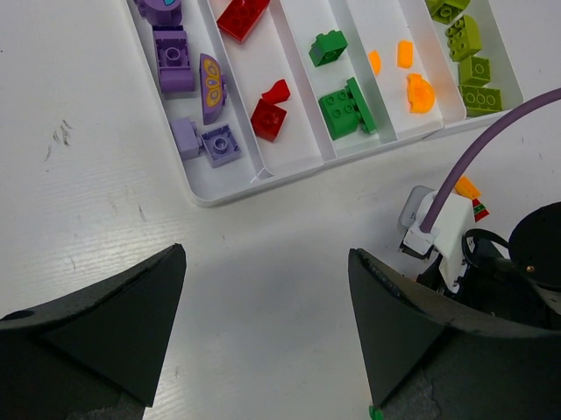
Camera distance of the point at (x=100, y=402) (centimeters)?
Close to 8.2 centimeters.

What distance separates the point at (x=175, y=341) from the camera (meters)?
Depth: 0.332 meters.

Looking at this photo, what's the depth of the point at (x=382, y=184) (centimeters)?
It's about 41.2 centimeters away.

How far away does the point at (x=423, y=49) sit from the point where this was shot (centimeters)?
Approximately 43.8 centimeters.

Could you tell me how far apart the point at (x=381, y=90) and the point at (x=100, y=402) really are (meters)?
Straight line: 0.431 meters.

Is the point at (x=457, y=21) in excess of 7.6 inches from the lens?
yes

